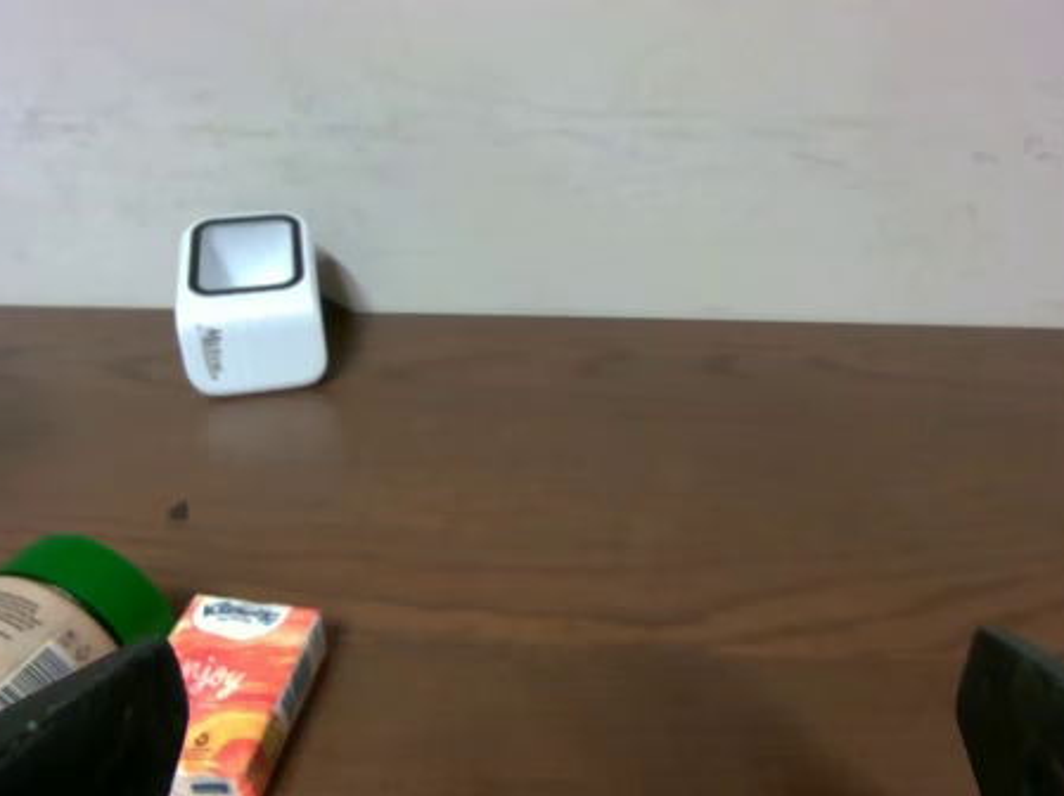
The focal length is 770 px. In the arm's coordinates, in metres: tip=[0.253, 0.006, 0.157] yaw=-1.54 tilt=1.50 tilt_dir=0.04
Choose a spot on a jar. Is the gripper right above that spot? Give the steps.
Jar: at (65, 605)
Going straight down, the gripper lands: below the image
Offset right in the image ≈ -0.168 m
Offset up in the image ≈ 0.124 m
Image right, in the arm's axes = (cos(yaw), sin(yaw)) = (cos(-1.54), sin(-1.54)) = (0.031, -1.000)
Image up, in the arm's axes = (-sin(yaw), cos(yaw)) = (1.000, 0.031)
Move = offset right × image right + offset up × image up = -0.168 × (0.031, -1.000) + 0.124 × (1.000, 0.031) = (0.119, 0.172) m
New position = tip + move = (0.253, 0.006) + (0.119, 0.172) = (0.372, 0.178) m
Length of the move = √(0.119² + 0.172²) = 0.209 m
Lined up (within 0.02 m)? 0.209 ≥ 0.02, so no
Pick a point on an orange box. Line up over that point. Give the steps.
Orange box: at (250, 647)
Going straight down, the gripper lands: below the image
Offset right in the image ≈ -0.117 m
Offset up in the image ≈ 0.138 m
Image right, in the arm's axes = (cos(yaw), sin(yaw)) = (cos(-1.54), sin(-1.54)) = (0.031, -1.000)
Image up, in the arm's axes = (-sin(yaw), cos(yaw)) = (1.000, 0.031)
Move = offset right × image right + offset up × image up = -0.117 × (0.031, -1.000) + 0.138 × (1.000, 0.031) = (0.134, 0.121) m
New position = tip + move = (0.253, 0.006) + (0.134, 0.121) = (0.387, 0.127) m
Length of the move = √(0.134² + 0.121²) = 0.181 m
Already lined up (within 0.02 m)? 0.181 ≥ 0.02, so no
